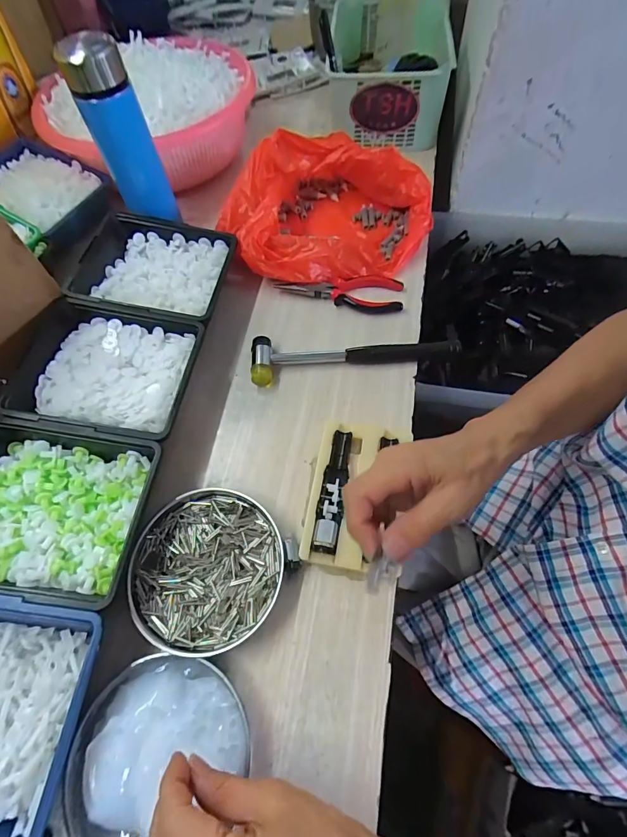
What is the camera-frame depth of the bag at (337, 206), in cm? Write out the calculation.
Edges: (218, 216), (432, 216)
Actual size across the view ≈ 28.6 cm
Size in pixels = 432 - 218 = 214 px
Focal length ≈ 400 px
Distance from the camera = focal length × actual size / size in pixels = 400 × 28.6 / 214 = 53.5 cm
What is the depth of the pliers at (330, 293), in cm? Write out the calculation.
Edges: (272, 285), (404, 285)
Actual size across the view ≈ 16.6 cm
Size in pixels = 404 - 272 = 132 px
Distance from the camera = focal length × actual size / size in pixels = 400 × 16.6 / 132 = 50.3 cm
